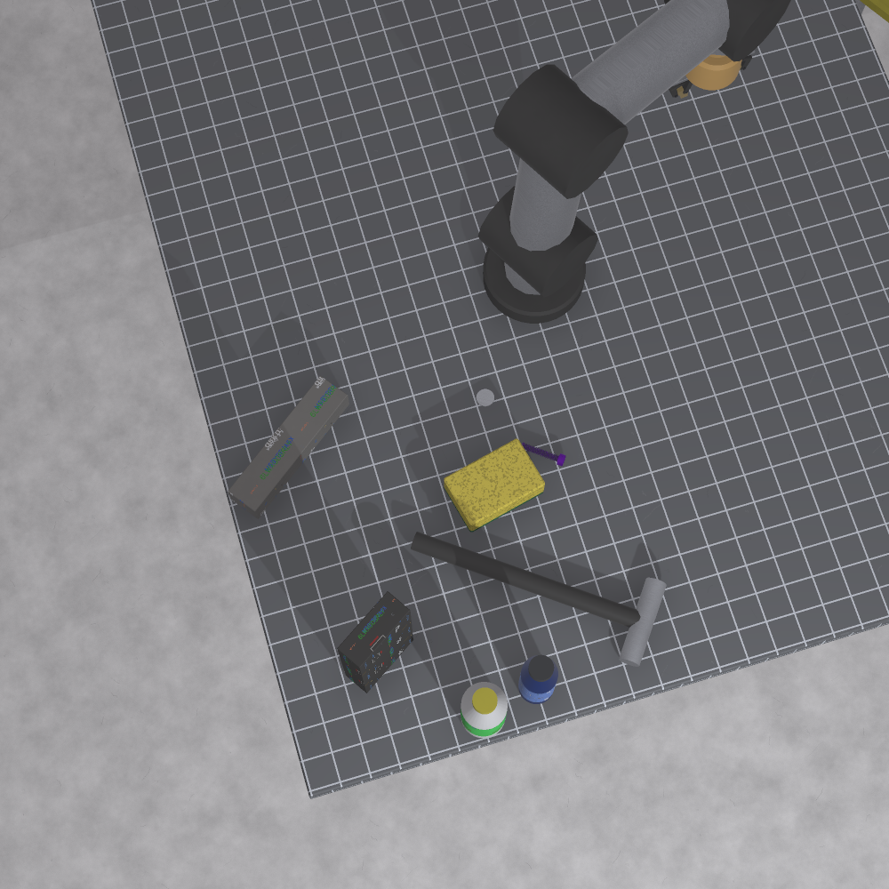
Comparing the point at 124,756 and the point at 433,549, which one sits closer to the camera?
the point at 433,549

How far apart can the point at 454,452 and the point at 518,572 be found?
0.607ft

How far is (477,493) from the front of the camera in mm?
2265

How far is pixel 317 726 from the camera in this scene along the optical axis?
7.277 feet

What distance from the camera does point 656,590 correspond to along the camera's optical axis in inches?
88.23

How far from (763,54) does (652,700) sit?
109.9cm

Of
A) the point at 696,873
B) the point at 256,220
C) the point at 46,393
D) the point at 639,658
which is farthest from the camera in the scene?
the point at 46,393

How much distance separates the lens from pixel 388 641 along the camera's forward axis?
6.868ft

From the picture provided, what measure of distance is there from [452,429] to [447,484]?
94mm

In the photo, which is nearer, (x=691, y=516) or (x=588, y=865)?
(x=691, y=516)

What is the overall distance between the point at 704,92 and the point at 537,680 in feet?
2.913

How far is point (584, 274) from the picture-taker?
236.1 cm

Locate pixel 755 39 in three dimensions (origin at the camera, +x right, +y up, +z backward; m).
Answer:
(0.374, 0.488, -2.148)

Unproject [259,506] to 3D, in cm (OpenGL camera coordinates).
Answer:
(-23.5, -7.8, -226.2)

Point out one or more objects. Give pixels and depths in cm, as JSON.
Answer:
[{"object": "bottle", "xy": [484, 709], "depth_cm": 210.2}]

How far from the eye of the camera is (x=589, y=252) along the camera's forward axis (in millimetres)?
2284

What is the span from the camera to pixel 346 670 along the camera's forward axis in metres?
2.186

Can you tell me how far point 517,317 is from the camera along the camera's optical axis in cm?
236.2
